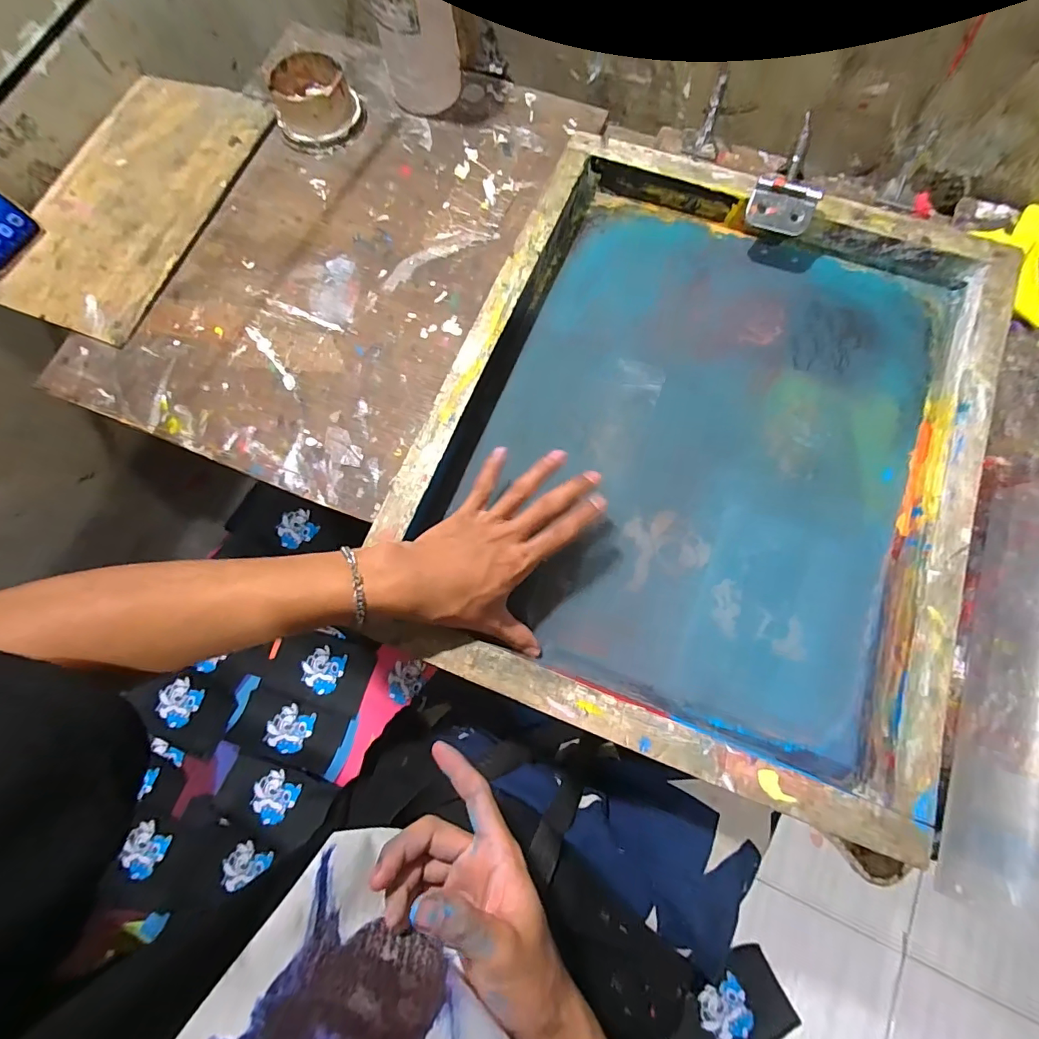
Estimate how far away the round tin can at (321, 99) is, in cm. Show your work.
Opposite edges: (315, 51), (315, 148)
Real size: about 11.3 cm
Size in the image = 148 - 51 = 97 px
Focal length: about 470 px
Distance from the camera = focal length * real size / size in the image = 470 * 11.3 / 97 = 54.8 cm
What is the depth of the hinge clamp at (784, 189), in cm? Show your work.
Opposite edges: (810, 111), (748, 229)
Real size: about 13.4 cm
Size in the image = sqrt((810 - 748)^2 + (229 - 111)^2) = 133 px
Distance from the camera = focal length * real size / size in the image = 470 * 13.4 / 133 = 47.4 cm
